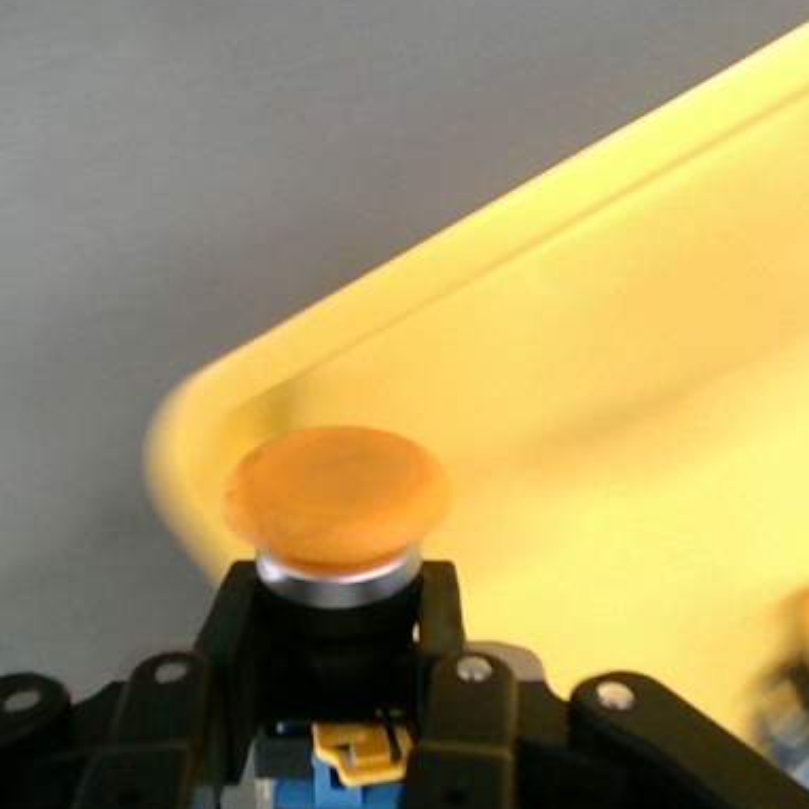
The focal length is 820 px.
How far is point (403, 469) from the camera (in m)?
0.14
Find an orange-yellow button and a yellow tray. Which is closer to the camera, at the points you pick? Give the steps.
Orange-yellow button: at (327, 498), depth ≈ 13.2 cm
Yellow tray: at (727, 365), depth ≈ 25.1 cm
Comparison: 13.2 < 25.1
Answer: orange-yellow button
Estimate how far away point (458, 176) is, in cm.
23.5
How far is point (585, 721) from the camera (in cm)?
10.5
